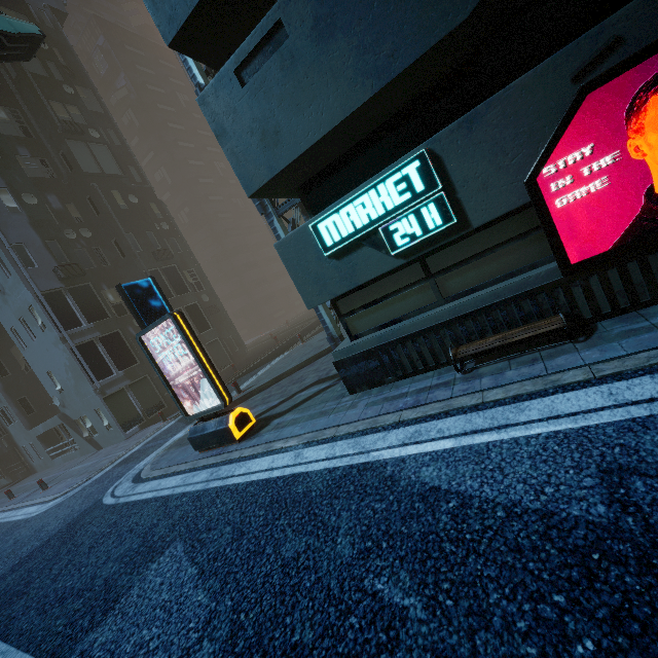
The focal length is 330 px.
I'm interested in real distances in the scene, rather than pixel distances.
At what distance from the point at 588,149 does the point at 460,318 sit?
9.00 ft

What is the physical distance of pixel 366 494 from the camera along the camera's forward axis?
12.6ft

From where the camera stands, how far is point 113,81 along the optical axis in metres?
48.3

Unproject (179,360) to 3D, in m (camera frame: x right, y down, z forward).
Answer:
(-5.27, 1.11, 11.59)

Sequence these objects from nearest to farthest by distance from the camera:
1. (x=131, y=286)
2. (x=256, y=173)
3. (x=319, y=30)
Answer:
1. (x=319, y=30)
2. (x=256, y=173)
3. (x=131, y=286)

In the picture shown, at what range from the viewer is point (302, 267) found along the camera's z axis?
21.3ft

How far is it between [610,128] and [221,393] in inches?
319

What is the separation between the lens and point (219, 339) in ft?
80.0

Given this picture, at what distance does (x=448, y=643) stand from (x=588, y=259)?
4.75 metres

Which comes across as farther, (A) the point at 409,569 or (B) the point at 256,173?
(B) the point at 256,173

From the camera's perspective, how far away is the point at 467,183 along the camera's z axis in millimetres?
4898

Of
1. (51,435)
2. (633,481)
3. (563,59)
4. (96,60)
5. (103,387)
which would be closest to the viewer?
(633,481)

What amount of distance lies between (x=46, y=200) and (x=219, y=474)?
22.1 meters

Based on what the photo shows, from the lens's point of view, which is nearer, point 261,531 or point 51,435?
point 261,531

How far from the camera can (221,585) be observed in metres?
3.62

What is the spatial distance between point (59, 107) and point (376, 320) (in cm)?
2665

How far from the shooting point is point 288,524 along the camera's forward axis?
4.04 metres

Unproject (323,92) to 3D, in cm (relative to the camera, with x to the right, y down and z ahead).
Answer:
(-9, -379, 527)

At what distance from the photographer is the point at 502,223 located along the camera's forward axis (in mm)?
5191

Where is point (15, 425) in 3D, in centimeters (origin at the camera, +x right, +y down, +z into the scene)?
(-2140, 657, 2248)

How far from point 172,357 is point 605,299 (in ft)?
38.1

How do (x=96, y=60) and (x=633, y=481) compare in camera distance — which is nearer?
(x=633, y=481)

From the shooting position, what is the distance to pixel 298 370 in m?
12.0
